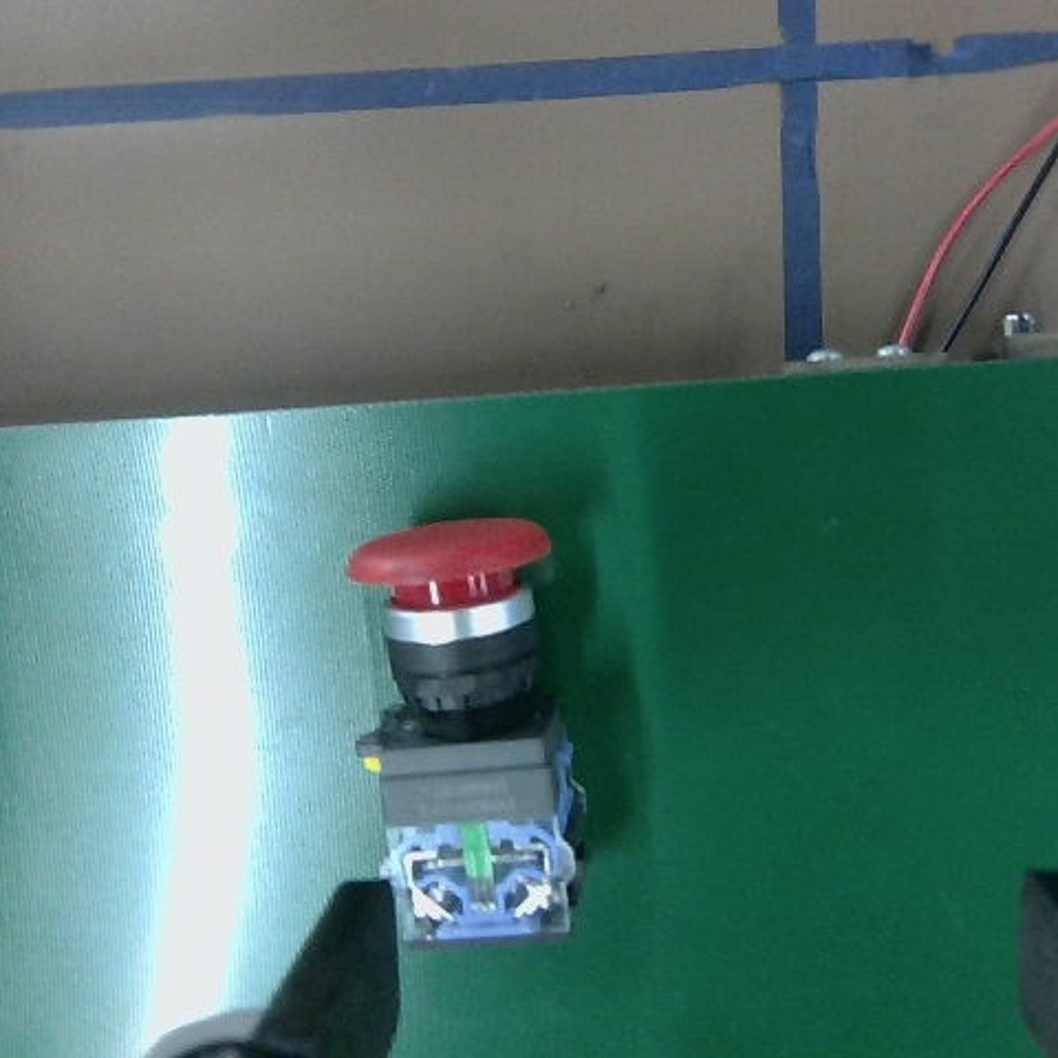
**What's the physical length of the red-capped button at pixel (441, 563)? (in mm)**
40 millimetres

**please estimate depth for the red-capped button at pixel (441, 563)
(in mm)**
199 millimetres

